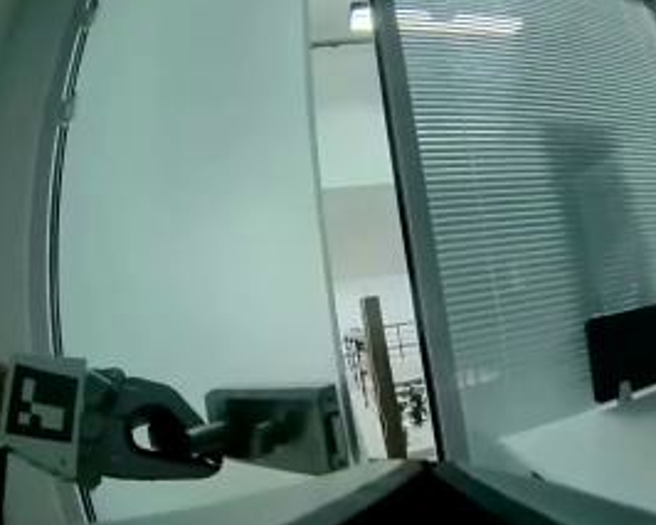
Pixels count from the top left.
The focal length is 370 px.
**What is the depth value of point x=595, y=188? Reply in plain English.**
Its depth is about 35.8 inches.

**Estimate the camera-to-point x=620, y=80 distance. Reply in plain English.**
38.5 inches or so.

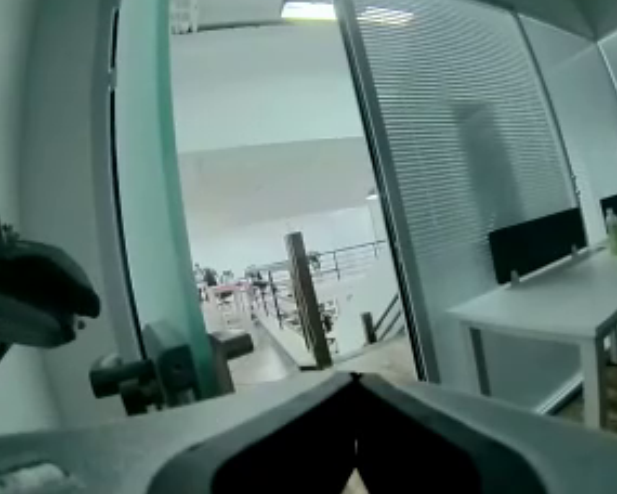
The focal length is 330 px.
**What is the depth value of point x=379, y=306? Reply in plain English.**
Its depth is about 166.4 inches.

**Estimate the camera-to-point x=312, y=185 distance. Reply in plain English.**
134.9 inches or so.

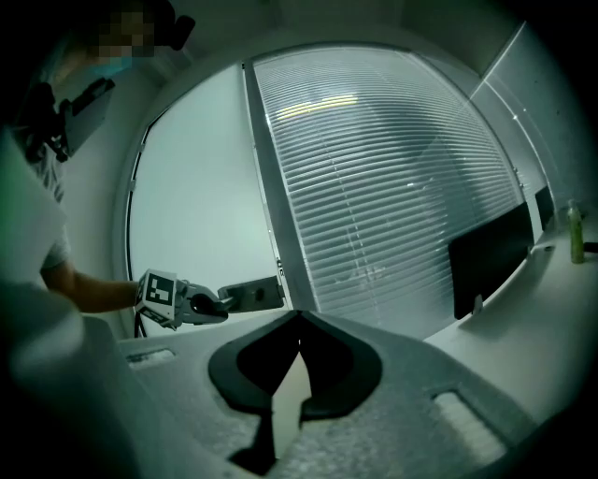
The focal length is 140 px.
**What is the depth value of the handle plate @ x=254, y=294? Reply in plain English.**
Its depth is about 12.9 inches.

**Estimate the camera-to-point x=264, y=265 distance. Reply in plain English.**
14.3 inches or so.

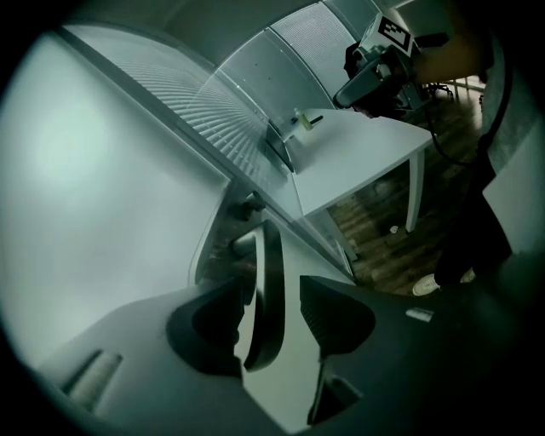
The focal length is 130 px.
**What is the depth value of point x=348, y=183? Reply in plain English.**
Its depth is about 15.9 inches.

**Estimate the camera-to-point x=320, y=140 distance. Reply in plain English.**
28.4 inches or so.

